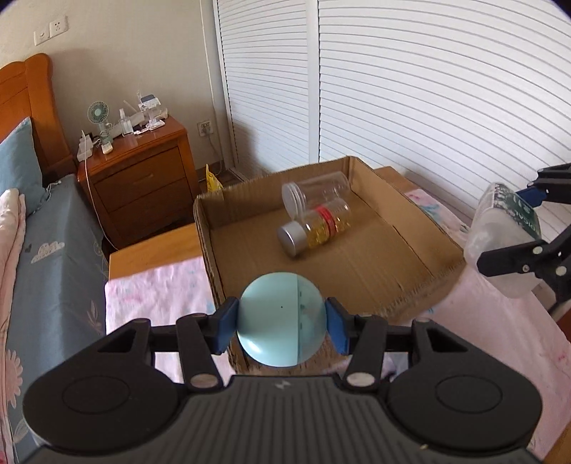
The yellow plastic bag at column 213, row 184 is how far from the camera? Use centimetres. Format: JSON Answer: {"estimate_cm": 100.3}
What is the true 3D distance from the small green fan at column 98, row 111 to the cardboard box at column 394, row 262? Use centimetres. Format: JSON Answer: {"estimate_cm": 119.4}
